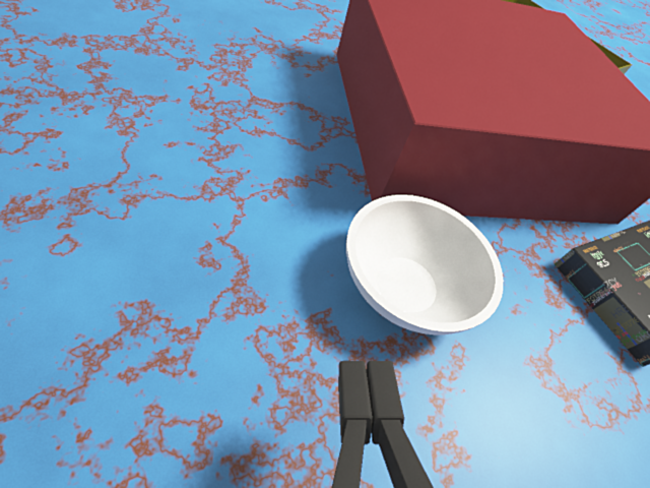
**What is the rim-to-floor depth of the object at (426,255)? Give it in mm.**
33 millimeters.

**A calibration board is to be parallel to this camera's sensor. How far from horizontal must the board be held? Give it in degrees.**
39 degrees.

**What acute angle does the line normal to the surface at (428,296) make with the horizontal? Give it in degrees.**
90 degrees.

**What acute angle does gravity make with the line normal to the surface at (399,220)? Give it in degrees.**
58 degrees.

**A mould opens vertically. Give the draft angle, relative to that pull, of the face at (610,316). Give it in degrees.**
0 degrees.

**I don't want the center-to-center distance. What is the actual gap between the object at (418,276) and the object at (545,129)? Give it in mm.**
15 millimeters.

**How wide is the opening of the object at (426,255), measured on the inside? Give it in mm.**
87 millimeters.

